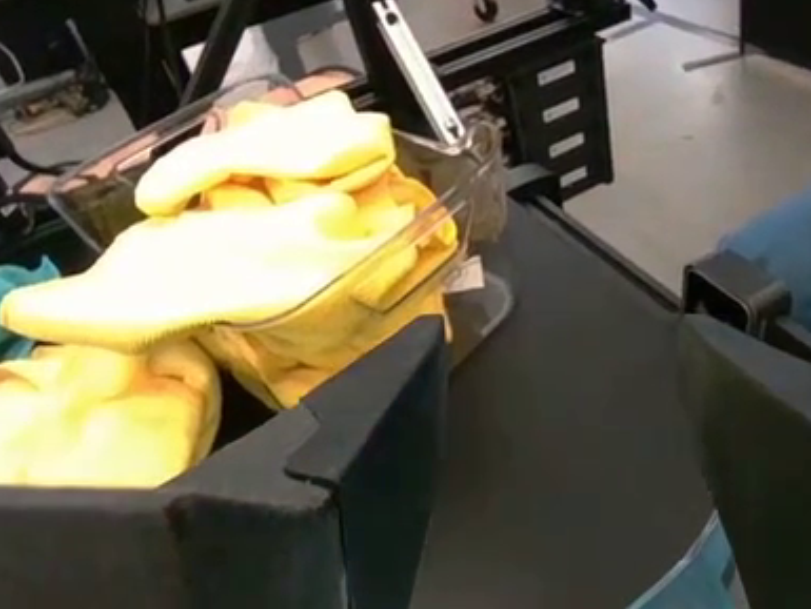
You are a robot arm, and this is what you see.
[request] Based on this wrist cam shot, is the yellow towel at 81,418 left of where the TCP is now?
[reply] Yes.
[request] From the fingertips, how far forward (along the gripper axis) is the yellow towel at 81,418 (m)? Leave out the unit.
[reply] 0.205
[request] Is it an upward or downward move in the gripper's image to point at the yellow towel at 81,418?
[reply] down
